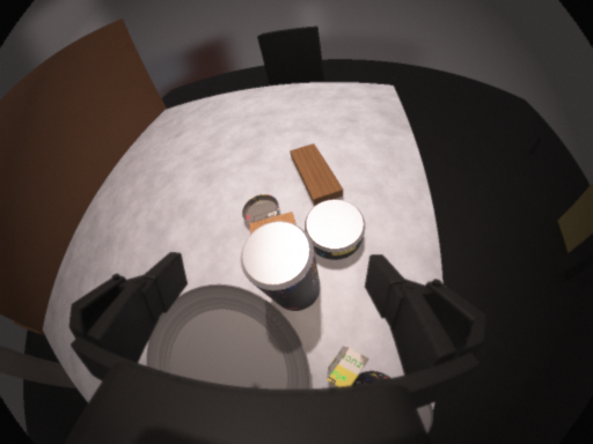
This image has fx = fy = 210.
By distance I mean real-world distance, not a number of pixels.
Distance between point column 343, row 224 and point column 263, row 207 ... 146 millimetres
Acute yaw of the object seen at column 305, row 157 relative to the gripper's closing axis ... 73 degrees
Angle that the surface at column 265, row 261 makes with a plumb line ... 90 degrees
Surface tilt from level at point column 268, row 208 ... 0 degrees
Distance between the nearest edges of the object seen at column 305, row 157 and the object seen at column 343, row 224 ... 20 millimetres
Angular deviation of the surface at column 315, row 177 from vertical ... 90 degrees
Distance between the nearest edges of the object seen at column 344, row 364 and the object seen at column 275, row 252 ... 67 millimetres
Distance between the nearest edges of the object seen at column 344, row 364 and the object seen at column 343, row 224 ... 117 millimetres
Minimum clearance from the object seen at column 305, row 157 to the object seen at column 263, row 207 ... 54 millimetres
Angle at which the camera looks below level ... 56 degrees
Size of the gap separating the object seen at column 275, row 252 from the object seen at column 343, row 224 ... 22 millimetres
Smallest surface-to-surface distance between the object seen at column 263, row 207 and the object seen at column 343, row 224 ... 52 millimetres
